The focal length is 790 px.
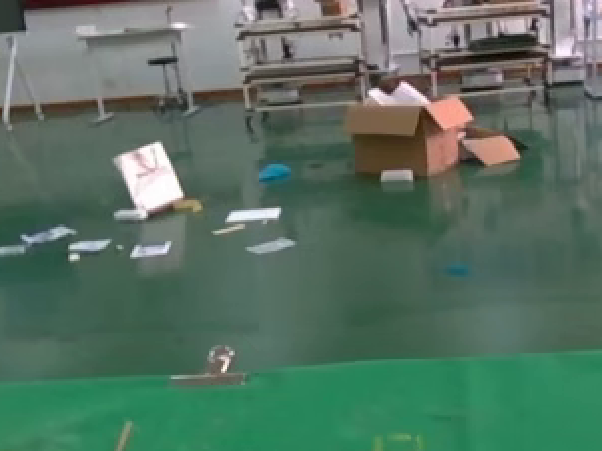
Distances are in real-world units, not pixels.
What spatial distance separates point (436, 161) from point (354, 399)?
356.0cm

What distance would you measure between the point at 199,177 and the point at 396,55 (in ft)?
8.143

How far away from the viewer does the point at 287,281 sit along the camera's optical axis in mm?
3165

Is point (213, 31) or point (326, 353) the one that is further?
point (213, 31)

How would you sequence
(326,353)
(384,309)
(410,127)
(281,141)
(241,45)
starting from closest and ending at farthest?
(326,353)
(384,309)
(410,127)
(281,141)
(241,45)

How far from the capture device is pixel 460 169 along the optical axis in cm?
452.6

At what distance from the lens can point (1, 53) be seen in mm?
6914

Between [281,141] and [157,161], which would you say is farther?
[281,141]

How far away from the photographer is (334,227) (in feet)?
12.278

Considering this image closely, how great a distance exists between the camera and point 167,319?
9.631 ft

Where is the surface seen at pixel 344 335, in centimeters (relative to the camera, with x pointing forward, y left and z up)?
(265.8, -14.9, -37.1)

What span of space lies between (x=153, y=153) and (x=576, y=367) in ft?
11.518

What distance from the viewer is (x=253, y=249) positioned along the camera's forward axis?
357.3cm

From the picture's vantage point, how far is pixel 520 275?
2.989 m

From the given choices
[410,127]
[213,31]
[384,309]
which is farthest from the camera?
[213,31]

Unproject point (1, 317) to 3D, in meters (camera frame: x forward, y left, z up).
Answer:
(3.088, 1.091, -0.341)

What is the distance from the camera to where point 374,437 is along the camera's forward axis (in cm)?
64.1

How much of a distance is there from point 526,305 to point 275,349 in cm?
89.6

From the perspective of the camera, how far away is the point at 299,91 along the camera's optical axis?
650.7cm

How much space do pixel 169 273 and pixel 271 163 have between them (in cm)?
182.0

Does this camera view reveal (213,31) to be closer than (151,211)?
No

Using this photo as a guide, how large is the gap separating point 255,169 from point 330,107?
1784mm

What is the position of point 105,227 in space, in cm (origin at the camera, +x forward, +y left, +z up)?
(405.0, 94.4, -1.1)
